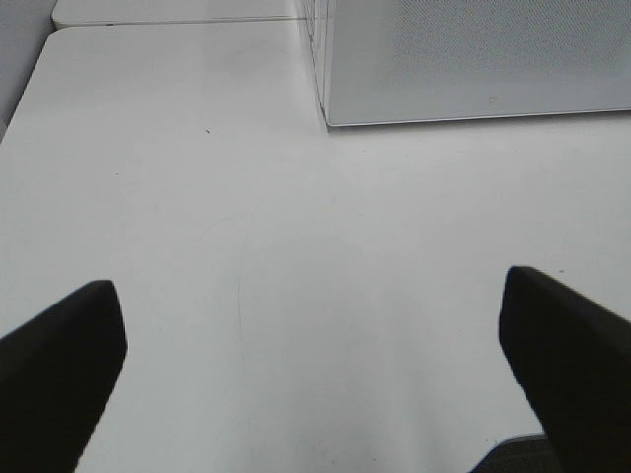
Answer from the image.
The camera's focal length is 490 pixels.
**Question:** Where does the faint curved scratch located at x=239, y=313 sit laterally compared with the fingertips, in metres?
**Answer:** 0.058 m to the left.

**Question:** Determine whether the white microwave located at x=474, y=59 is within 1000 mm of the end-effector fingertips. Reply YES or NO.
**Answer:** YES.

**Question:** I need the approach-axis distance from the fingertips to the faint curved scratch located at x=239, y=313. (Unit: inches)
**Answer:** 9.6 in.

